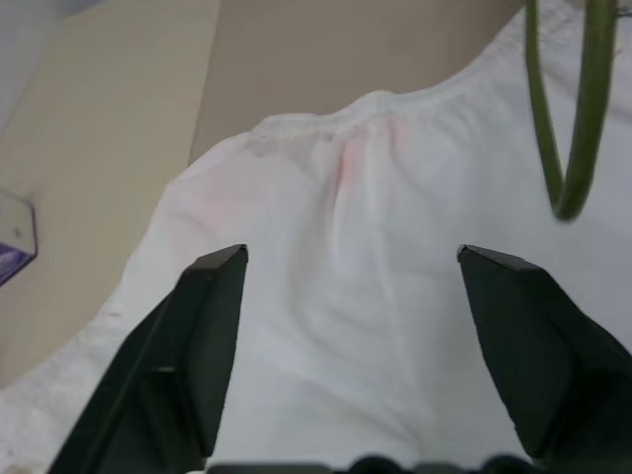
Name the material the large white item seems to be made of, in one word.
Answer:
Fabric
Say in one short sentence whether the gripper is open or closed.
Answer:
The gripper is open.
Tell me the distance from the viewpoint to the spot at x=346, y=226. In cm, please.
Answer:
24.2 cm
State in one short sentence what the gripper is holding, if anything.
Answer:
The gripper isn't holding anything.
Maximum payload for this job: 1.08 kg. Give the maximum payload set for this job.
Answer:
1.08 kg
